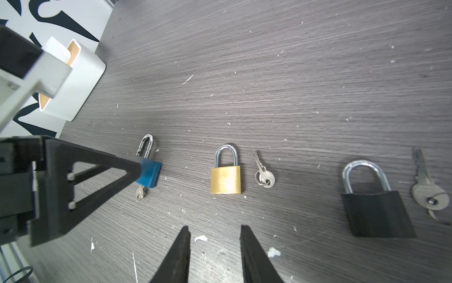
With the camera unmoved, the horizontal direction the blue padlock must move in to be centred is right.
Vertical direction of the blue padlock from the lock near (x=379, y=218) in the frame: up
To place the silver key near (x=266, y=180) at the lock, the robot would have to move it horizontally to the right in the image.
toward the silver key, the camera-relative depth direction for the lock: farther
